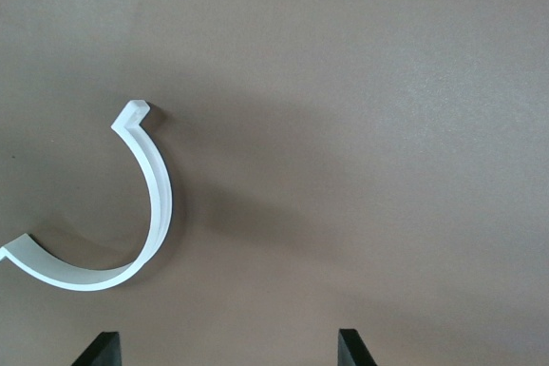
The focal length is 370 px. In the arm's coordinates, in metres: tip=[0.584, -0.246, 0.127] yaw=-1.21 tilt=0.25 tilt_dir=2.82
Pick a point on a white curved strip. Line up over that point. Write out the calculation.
White curved strip: at (22, 251)
Spot straight below the gripper: (267, 230)
Offset right in the image: about -0.210 m
Offset up in the image: about -0.020 m
Image right, in the arm's axes = (cos(yaw), sin(yaw)) = (cos(-1.21), sin(-1.21)) = (0.353, -0.936)
Image up, in the arm's axes = (-sin(yaw), cos(yaw)) = (0.936, 0.353)
Move = offset right * image right + offset up * image up = -0.210 * (0.353, -0.936) + (-0.020) * (0.936, 0.353) = (-0.093, 0.190) m
New position = tip + move = (0.584, -0.246) + (-0.093, 0.190) = (0.491, -0.056) m
Length of the move = sqrt((-0.093)^2 + 0.190^2) = 0.212 m
Already lined up (within 0.02 m)? 0.212 >= 0.02, so no
